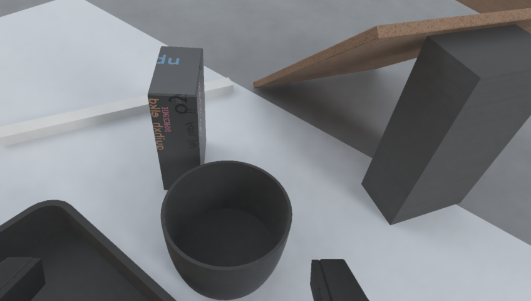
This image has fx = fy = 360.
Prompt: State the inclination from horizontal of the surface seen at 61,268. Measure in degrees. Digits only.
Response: 0

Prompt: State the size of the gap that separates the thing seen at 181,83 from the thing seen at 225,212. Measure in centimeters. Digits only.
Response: 1.3

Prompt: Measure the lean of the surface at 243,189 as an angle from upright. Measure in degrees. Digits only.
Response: 4

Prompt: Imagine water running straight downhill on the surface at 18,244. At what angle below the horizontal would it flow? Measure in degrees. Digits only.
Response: 90

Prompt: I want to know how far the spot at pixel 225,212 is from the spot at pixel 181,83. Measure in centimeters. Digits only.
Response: 8.1

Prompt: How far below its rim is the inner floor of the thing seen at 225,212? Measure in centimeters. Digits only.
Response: 3.8

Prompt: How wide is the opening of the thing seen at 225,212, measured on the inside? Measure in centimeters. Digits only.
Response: 5.9

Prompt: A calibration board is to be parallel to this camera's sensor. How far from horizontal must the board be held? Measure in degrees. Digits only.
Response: 44

